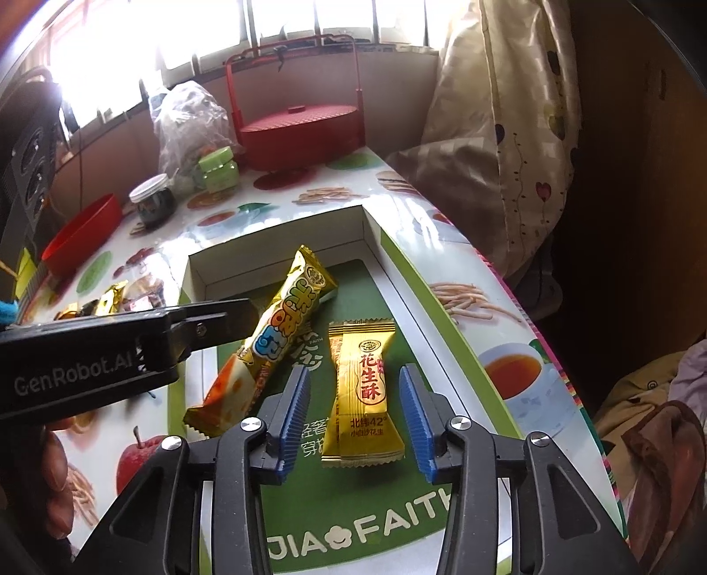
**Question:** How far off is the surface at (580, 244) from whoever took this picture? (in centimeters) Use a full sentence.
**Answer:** The z-distance from the camera to the surface at (580, 244) is 51.9 cm.

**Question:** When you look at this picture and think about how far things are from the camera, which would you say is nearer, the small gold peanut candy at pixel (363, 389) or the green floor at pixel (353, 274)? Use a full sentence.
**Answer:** The nearer to the camera, of the small gold peanut candy at pixel (363, 389) and the green floor at pixel (353, 274), is the small gold peanut candy.

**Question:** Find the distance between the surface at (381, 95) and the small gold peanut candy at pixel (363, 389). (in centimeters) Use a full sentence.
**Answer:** The surface at (381, 95) and the small gold peanut candy at pixel (363, 389) sit about 66.0 cm from each other.

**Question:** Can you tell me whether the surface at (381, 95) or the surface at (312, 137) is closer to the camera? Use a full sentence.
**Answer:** Checking the surface at (381, 95) against the surface at (312, 137), the one with less depth is the surface at (312, 137).

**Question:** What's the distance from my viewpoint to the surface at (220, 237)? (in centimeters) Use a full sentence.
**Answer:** The distance from the camera to the surface at (220, 237) is 26.6 cm.

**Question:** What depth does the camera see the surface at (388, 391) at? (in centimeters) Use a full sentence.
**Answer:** The camera sees the surface at (388, 391) at a depth of 14.2 cm.

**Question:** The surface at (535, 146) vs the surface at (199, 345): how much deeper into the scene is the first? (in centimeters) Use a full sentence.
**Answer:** How much farther the surface at (535, 146) is than the surface at (199, 345) from the camera: 28.9 cm.

